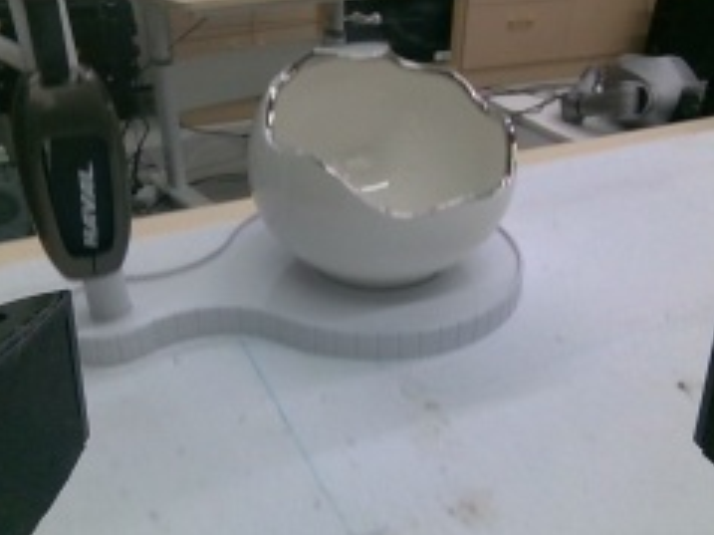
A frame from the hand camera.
width of the white eggshell-shaped bowl in mm? Roughly is fine.
=> 126
How far from the camera would you say the white eggshell-shaped bowl is in mm? Roughly is fine.
=> 371
